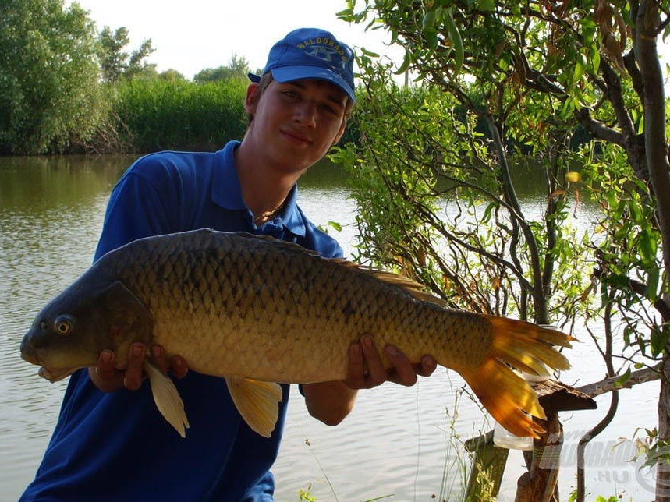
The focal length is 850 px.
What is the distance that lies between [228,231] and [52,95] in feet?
94.8

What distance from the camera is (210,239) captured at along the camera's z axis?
160 centimetres

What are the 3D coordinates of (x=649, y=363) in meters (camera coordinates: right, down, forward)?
(1.45, 0.52, 3.98)

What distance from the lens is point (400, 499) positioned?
3934 millimetres

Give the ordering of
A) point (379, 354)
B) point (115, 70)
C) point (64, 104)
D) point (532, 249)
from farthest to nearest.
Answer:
point (115, 70)
point (64, 104)
point (532, 249)
point (379, 354)

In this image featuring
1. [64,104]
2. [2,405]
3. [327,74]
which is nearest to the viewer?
[327,74]

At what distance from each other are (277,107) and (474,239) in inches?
51.2

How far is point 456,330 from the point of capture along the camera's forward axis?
66.8 inches

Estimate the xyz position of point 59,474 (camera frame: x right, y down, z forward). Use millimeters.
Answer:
(-550, 446, 1690)

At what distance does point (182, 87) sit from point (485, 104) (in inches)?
1075

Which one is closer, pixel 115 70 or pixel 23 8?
pixel 23 8

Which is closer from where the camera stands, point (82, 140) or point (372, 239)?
point (372, 239)

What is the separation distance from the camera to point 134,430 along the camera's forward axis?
5.62 feet

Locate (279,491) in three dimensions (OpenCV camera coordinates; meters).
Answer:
(-0.27, 1.15, 4.07)

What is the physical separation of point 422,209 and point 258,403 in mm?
1584

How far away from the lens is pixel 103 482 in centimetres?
169

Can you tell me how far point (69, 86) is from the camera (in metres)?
29.0

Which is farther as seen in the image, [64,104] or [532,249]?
[64,104]

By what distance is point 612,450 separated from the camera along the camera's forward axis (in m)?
2.99

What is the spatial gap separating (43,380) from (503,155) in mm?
3883

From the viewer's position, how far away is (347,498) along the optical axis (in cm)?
397

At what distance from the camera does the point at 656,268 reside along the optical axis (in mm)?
1715

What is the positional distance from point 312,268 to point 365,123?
1551 mm
